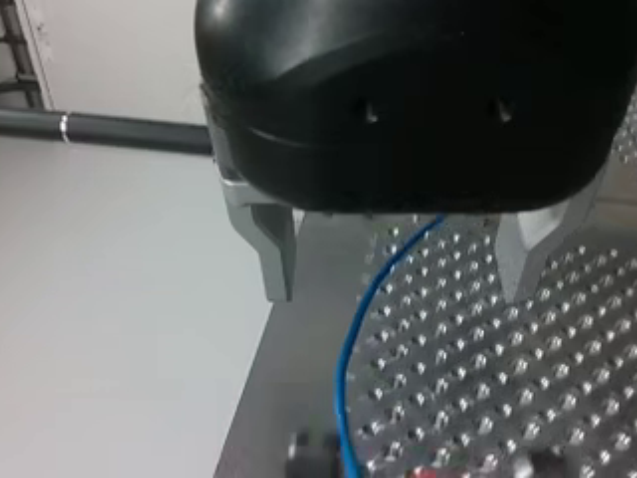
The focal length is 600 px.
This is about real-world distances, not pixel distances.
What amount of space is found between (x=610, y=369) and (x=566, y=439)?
2.20 inches

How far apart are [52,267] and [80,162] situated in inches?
20.08

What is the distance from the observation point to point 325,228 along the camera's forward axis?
1.316ft

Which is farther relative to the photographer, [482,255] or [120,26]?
[120,26]

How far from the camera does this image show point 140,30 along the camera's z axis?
65.37 inches

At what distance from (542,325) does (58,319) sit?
113.4cm

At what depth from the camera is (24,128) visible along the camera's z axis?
60.0 centimetres

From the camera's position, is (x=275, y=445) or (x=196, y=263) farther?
(x=196, y=263)

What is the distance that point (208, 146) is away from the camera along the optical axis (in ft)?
1.905

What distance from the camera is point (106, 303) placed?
1288mm

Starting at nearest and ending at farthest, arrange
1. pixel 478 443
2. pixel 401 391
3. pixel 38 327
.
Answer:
pixel 478 443, pixel 401 391, pixel 38 327

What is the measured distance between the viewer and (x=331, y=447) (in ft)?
0.855

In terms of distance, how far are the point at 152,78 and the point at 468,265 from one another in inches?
60.77

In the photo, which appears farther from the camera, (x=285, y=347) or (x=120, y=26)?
(x=120, y=26)

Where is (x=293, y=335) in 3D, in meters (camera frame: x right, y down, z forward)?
(-0.013, 0.051, 0.318)

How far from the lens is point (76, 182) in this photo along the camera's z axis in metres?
1.718

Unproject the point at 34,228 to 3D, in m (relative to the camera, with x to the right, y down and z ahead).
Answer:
(-0.694, -0.026, 1.537)

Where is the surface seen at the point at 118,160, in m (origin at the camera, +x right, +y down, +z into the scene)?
(-0.582, -0.229, 1.820)

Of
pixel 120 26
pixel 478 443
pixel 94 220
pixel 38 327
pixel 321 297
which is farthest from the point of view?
pixel 120 26

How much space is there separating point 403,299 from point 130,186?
1.474m

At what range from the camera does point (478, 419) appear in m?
0.272

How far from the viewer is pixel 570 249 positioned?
38.2 centimetres

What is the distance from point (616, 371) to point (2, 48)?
2.088 m
